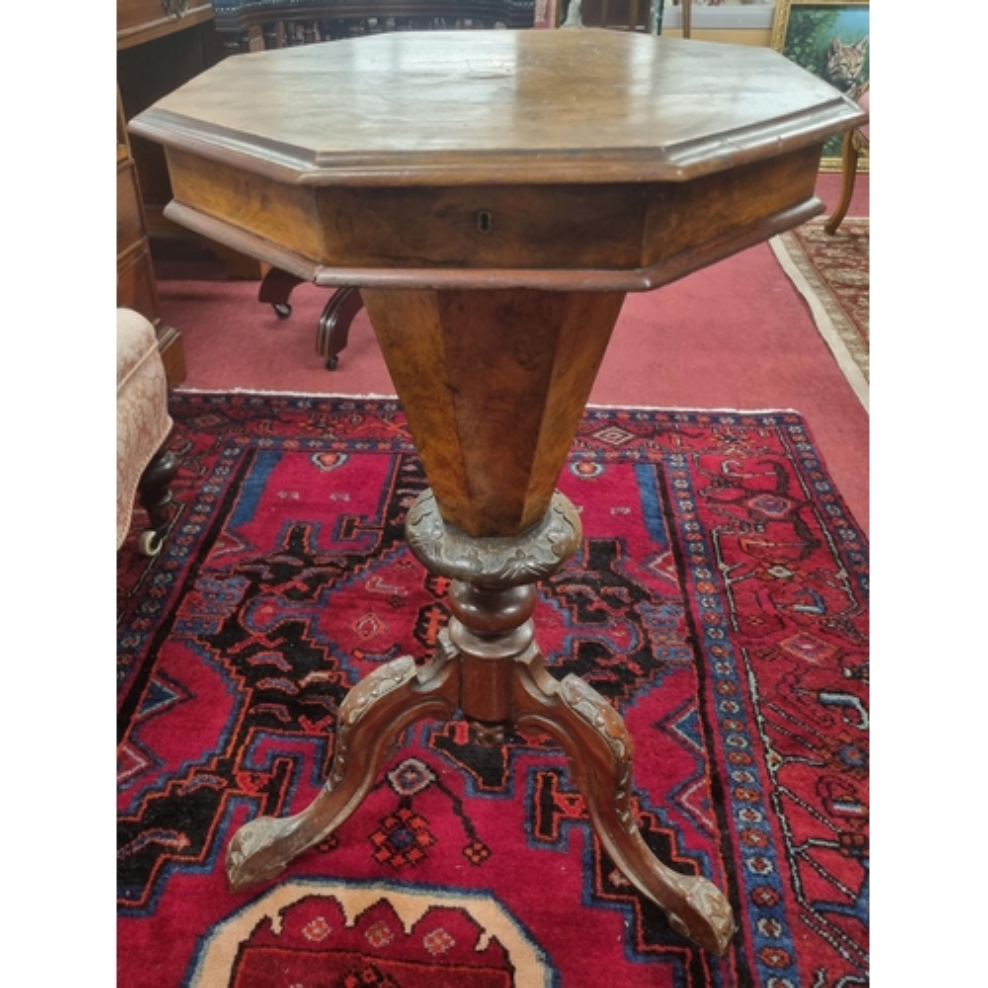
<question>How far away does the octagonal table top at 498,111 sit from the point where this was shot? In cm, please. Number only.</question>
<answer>92.9</answer>
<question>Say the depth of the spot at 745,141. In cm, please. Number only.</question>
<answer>88.8</answer>
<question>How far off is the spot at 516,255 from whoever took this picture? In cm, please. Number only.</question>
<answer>86.4</answer>
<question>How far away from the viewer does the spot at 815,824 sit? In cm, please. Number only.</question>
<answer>133.1</answer>
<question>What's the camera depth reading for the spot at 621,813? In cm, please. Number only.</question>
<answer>121.8</answer>
